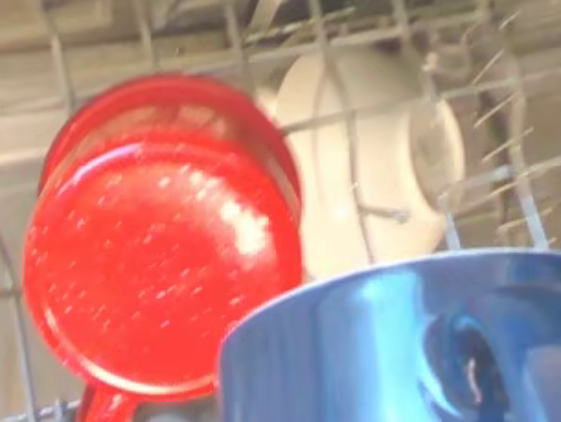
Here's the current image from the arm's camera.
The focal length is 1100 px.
Operator: What is the distance between the camera and the surface at (298, 262)?
Robot: Approximately 0.323 m
Operator: Camera distance of the surface at (96, 247)?
Robot: Approximately 0.317 m
Operator: Give me the range from the camera to the surface at (175, 363).
Robot: Approximately 0.327 m
Operator: Depth of the surface at (155, 328) from the viewer?
Robot: Approximately 0.324 m
Operator: How far from the camera would you say the surface at (124, 351) is?
Robot: Approximately 0.325 m
Operator: Camera distance of the surface at (54, 281)?
Robot: Approximately 0.318 m
